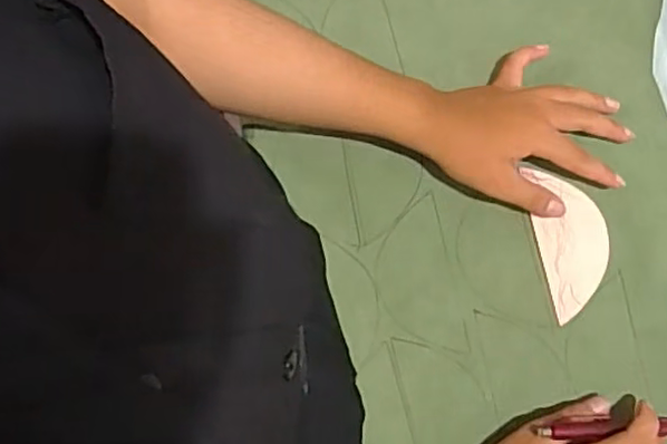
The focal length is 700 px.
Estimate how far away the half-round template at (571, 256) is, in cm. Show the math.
Edge pixels: (528, 165), (569, 323)
Actual size ≈ 11.9 cm
Size in pixels = √((569 − 528)² + (323 − 165)²) = 163 px
Depth = focal length × actual size ÷ size in pixels = 700 × 11.9 ÷ 163 = 51.1 cm
